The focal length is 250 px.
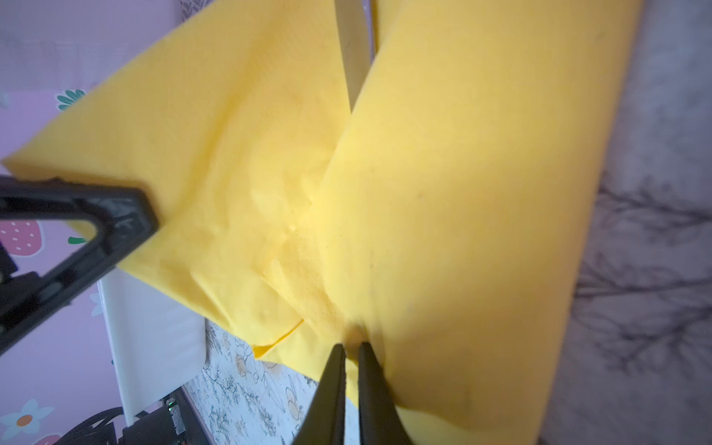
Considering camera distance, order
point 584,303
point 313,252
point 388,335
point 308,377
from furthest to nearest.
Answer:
point 308,377 → point 313,252 → point 388,335 → point 584,303

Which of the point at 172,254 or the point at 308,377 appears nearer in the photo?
the point at 172,254

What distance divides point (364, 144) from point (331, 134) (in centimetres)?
1.9

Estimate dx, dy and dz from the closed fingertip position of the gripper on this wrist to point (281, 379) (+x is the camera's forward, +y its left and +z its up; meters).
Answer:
(0.057, 0.042, -0.042)

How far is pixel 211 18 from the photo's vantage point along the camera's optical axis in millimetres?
73

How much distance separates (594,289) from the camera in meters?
0.052

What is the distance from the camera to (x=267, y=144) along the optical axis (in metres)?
0.088

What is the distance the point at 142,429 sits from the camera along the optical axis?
332 mm

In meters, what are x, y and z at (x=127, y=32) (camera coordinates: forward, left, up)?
(0.159, 0.144, 0.111)

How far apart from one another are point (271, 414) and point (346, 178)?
0.564 feet

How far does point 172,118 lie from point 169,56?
0.054 ft

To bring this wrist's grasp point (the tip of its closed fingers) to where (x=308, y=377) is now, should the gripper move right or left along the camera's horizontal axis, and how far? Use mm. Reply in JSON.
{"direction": "left", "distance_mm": 22}

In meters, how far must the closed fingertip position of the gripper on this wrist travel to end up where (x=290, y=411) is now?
0.087

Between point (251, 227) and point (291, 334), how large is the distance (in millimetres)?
52

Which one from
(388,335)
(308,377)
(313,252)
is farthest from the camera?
(308,377)

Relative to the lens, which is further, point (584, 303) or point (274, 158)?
point (274, 158)

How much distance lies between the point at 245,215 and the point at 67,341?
68.7cm

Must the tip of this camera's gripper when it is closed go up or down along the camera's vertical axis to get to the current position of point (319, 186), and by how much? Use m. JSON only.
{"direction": "up", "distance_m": 0.061}

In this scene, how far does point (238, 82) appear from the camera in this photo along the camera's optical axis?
0.260 feet

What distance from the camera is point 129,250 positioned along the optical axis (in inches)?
3.22

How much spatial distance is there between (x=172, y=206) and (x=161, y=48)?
1.79 inches

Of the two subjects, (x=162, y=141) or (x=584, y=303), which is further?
(x=162, y=141)

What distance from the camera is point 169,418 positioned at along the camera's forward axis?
0.344 m

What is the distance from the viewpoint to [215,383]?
0.250m

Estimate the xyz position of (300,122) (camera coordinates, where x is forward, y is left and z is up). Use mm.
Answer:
(86, 18, 31)

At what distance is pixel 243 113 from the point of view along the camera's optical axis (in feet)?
0.273

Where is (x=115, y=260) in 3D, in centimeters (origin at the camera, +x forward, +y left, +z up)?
(8.1, 7.7, -1.3)
